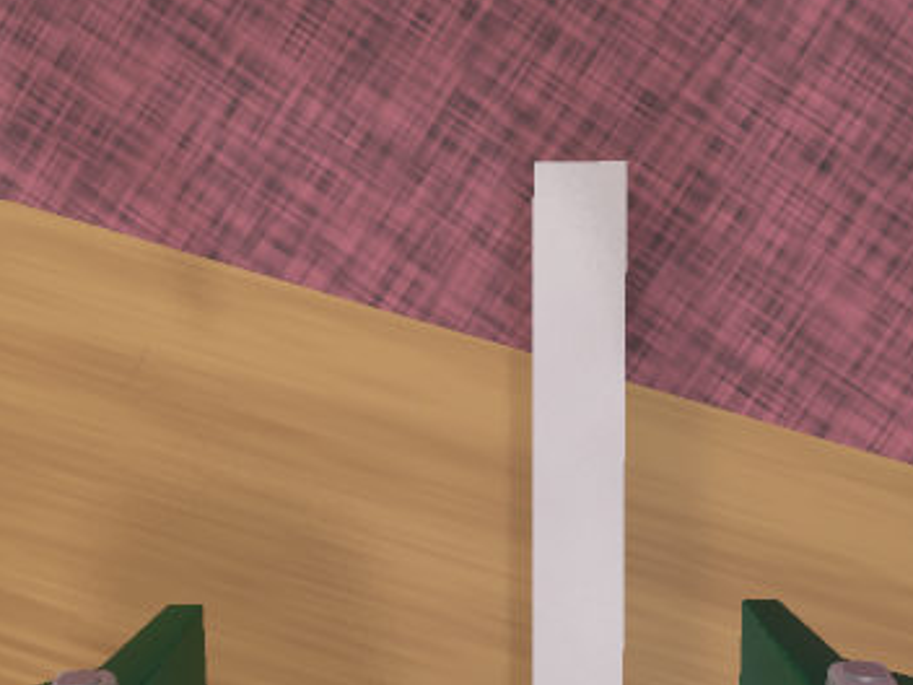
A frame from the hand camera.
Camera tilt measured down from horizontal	85 degrees
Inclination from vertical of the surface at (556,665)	90 degrees
